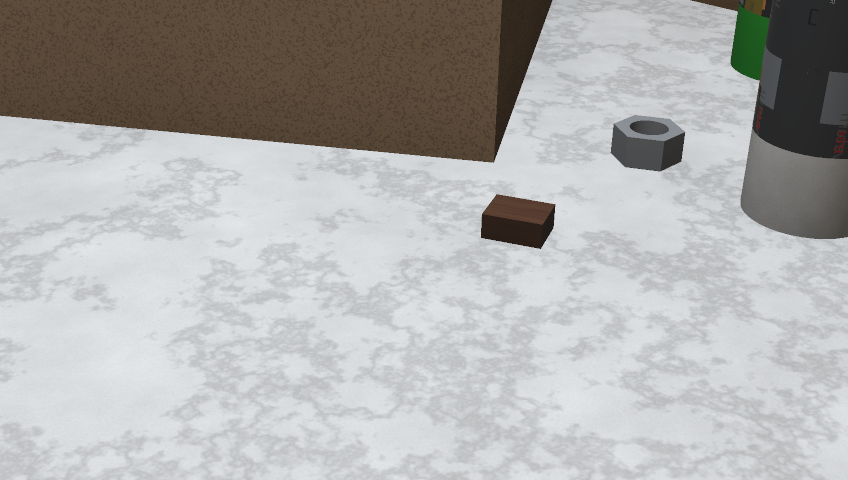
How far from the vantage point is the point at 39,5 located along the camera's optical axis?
1.976ft

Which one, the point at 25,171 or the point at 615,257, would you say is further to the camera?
the point at 25,171

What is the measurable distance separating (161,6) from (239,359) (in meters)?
0.241

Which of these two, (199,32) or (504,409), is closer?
(504,409)

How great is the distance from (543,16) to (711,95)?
0.160 metres

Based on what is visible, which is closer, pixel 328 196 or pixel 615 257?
pixel 615 257

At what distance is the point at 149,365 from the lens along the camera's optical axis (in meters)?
0.422

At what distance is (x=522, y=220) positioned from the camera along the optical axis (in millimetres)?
506

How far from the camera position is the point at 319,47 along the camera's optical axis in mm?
582

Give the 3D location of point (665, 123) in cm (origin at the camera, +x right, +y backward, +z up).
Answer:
(12.7, -59.9, 6.1)

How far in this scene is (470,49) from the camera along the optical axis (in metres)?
0.566

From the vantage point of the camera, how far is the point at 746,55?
2.343 ft

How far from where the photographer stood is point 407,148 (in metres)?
0.598

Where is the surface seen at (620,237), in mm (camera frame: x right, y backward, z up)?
(90, -520, 1)

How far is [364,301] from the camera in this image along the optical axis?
46.5 cm

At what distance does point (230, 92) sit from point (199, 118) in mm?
25

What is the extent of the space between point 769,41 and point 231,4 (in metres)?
0.264
